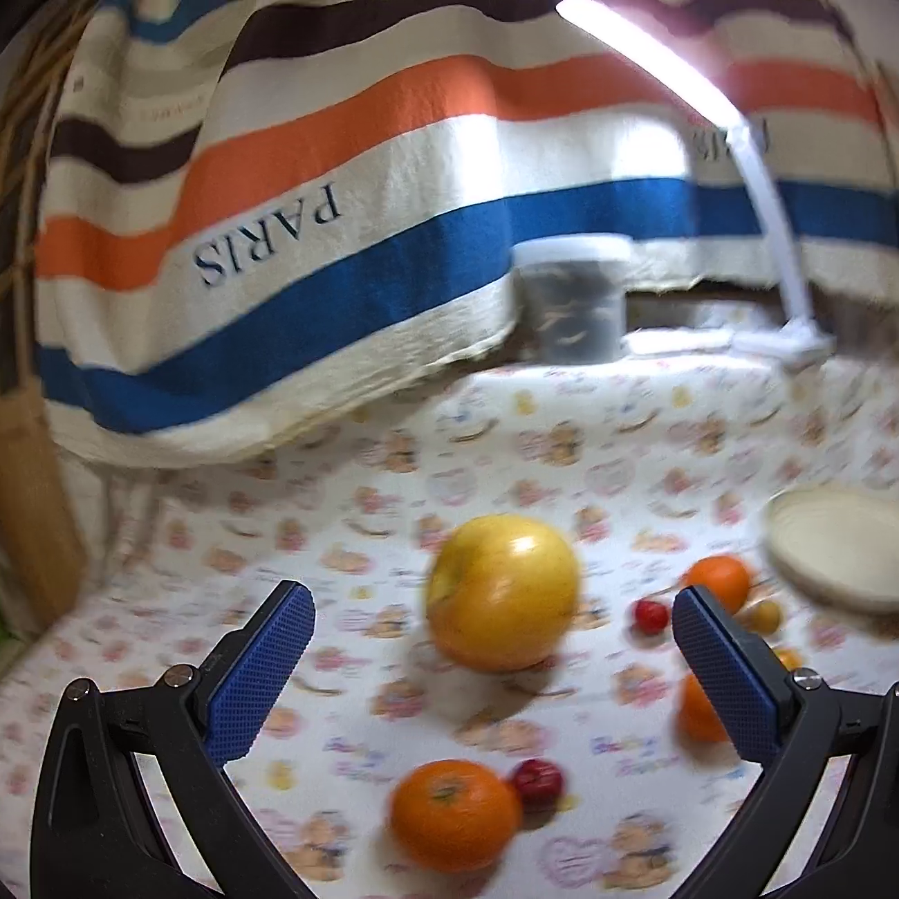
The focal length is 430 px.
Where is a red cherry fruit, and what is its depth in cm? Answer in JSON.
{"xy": [540, 781], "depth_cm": 13.2}
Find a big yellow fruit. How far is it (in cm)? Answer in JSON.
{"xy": [505, 575], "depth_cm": 18.9}
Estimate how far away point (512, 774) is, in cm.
13.9
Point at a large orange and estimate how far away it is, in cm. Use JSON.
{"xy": [725, 575], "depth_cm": 21.8}
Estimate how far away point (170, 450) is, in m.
0.26
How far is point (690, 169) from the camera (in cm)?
30.6
